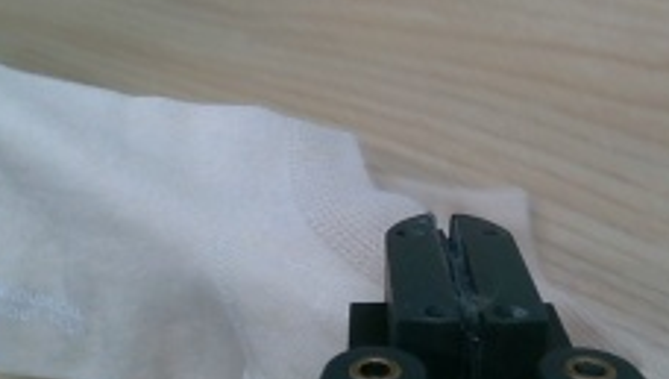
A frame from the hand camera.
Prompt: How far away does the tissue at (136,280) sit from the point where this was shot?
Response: 6 in

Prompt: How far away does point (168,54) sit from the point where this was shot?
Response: 10 in

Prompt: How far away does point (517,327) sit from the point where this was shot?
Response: 3 in

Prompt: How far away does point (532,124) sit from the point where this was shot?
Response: 7 in

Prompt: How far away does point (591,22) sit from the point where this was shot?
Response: 8 in

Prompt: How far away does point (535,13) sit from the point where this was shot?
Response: 8 in

